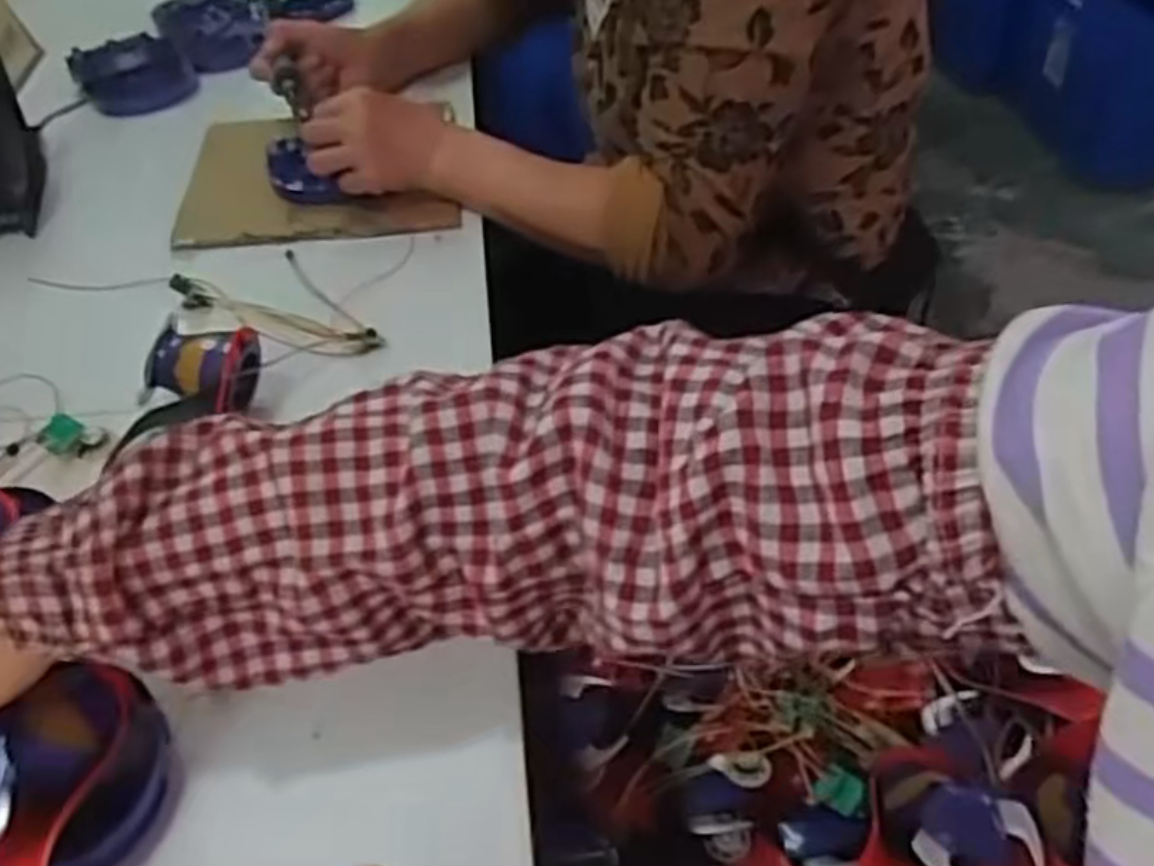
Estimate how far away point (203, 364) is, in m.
0.599
